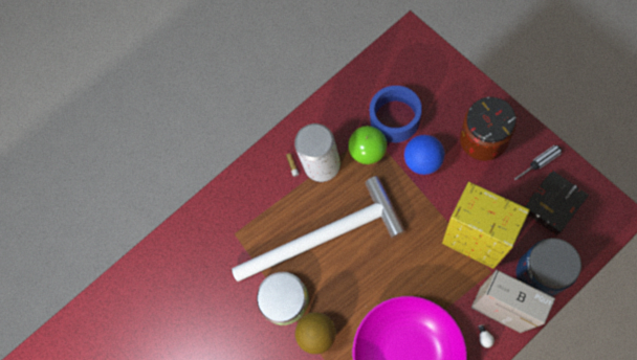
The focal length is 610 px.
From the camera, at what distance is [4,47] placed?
235.9 centimetres

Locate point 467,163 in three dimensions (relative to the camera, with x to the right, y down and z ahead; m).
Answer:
(0.269, -0.029, 1.101)

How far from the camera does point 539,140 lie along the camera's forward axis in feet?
3.603

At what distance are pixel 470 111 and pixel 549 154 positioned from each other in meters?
0.171

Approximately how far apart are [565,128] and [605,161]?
0.163 metres

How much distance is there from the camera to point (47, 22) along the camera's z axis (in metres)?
2.372

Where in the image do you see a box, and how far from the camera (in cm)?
[484, 225], 88.2 cm

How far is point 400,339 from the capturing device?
1017 mm

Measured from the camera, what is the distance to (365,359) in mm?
999

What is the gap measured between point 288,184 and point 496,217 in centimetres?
39.8

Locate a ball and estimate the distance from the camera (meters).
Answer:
(424, 154), 1.044 meters

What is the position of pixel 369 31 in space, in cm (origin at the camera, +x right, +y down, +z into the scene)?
(18.3, -53.3, 219.5)

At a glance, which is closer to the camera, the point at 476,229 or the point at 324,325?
the point at 476,229

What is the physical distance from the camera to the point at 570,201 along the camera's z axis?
40.55 inches

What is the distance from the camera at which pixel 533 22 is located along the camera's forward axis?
2130 mm

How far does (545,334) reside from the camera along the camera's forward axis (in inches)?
71.37

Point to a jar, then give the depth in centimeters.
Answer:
[549, 266], 92.2 centimeters

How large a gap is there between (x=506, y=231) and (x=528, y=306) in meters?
0.106

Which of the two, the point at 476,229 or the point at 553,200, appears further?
the point at 553,200
